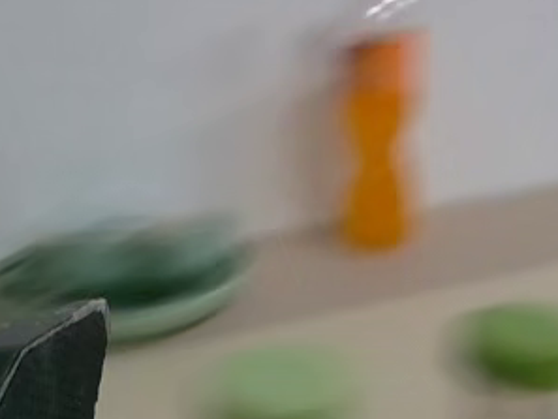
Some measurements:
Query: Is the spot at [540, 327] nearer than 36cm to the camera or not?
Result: yep
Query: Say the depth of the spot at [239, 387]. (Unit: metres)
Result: Its depth is about 0.172m.
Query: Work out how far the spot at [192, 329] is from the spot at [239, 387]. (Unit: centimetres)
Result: Approximately 34.5cm.
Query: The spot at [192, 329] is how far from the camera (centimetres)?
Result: 51.0cm, roughly.
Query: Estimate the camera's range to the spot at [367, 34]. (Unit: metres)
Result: About 0.617m from the camera.
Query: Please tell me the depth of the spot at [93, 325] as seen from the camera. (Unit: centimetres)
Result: Estimated at 9.7cm.
